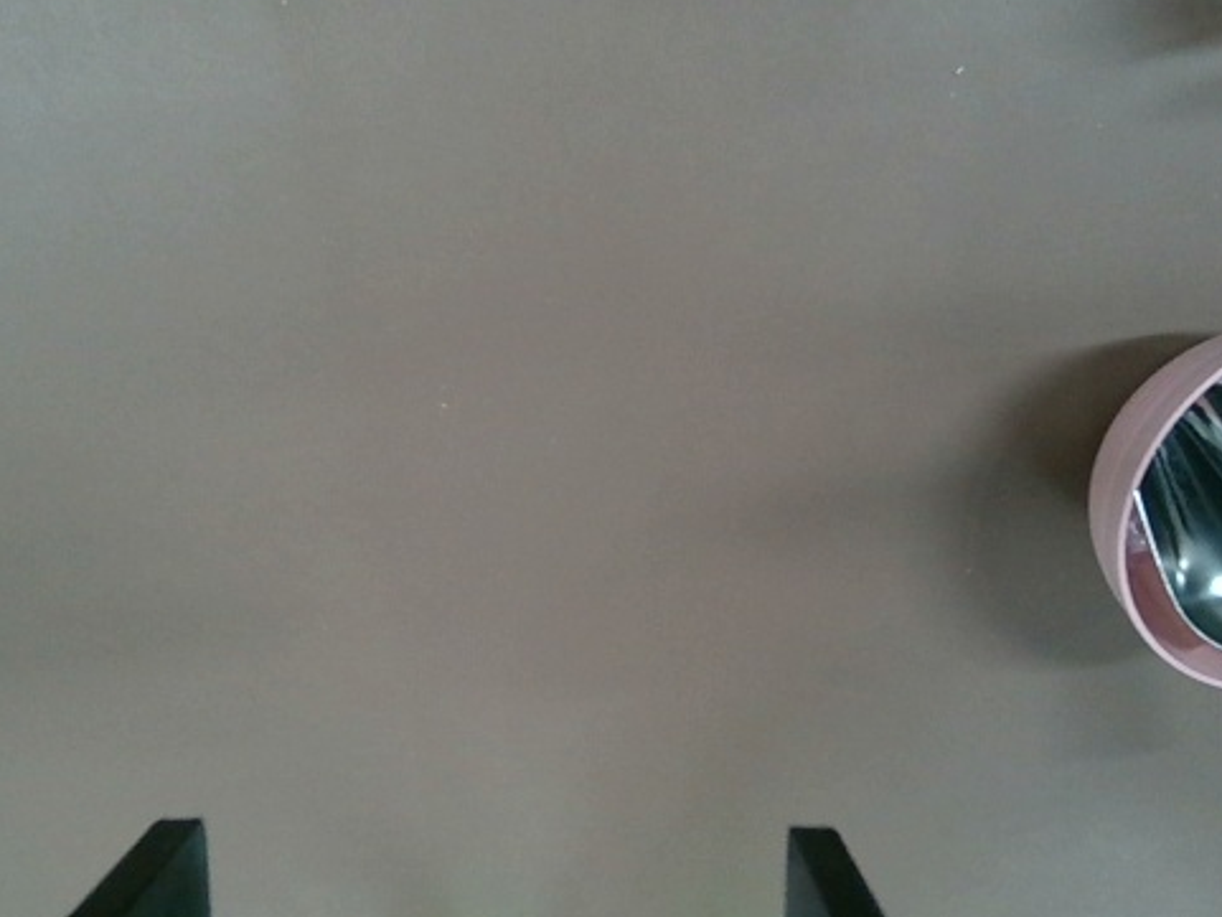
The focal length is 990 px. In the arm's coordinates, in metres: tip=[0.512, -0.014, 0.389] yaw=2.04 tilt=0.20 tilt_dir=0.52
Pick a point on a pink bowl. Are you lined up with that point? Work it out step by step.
Pink bowl: pixel (1108, 524)
Where the gripper would land: (534, 379)
Gap right in the image: about 0.285 m
Gap up in the image: about -0.062 m
Image right, in the arm's axes = (cos(yaw), sin(yaw)) = (cos(2.04), sin(2.04)) = (-0.452, 0.892)
Image up, in the arm's axes = (-sin(yaw), cos(yaw)) = (-0.892, -0.452)
Move = gap right * image right + gap up * image up = 0.285 * (-0.452, 0.892) + (-0.062) * (-0.892, -0.452) = (-0.074, 0.282) m
New position = tip + move = (0.512, -0.014) + (-0.074, 0.282) = (0.438, 0.268) m
Length of the move = sqrt((-0.074)^2 + 0.282^2) = 0.292 m
Lined up (within 0.02 m)? 0.292 >= 0.02, so no
